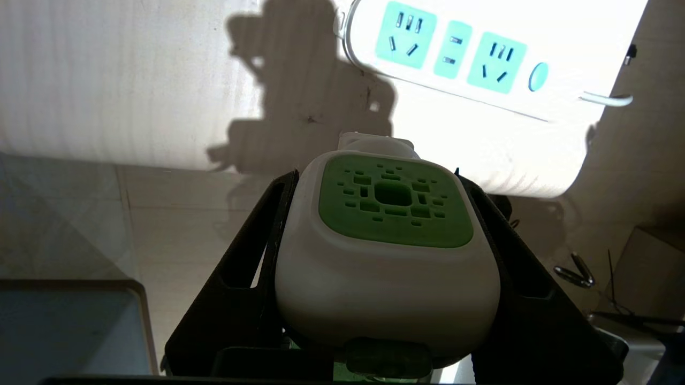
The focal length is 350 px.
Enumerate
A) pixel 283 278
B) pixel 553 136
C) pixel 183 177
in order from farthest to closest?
pixel 183 177 > pixel 553 136 > pixel 283 278

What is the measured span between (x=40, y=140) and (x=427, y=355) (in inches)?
11.76

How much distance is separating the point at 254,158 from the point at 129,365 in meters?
1.261

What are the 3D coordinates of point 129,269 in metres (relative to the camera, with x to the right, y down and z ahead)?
(-0.751, 0.249, 1.202)

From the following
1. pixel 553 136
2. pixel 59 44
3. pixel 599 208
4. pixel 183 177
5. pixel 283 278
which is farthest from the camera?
pixel 599 208

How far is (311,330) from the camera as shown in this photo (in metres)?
0.072

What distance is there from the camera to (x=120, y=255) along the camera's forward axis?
1168 mm

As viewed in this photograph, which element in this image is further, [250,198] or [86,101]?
[250,198]

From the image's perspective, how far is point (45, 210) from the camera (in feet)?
3.501

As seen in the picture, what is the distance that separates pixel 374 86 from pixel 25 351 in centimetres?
128.3

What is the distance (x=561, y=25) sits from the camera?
24.1 cm

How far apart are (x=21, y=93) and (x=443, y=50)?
279mm

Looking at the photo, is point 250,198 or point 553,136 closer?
point 553,136

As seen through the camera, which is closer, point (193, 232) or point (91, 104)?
point (91, 104)

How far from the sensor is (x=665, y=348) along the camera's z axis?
0.434 metres

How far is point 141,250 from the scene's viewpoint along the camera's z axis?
116.4cm

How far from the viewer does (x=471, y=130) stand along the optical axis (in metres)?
0.273

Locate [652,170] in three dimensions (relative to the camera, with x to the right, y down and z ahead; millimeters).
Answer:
(1050, -95, 1169)

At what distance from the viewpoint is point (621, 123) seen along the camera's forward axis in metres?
1.077

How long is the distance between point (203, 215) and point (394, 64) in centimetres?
103.2

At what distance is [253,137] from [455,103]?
0.510 ft

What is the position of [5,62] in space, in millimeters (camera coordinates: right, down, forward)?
(-216, -87, 218)

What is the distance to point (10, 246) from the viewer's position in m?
1.124
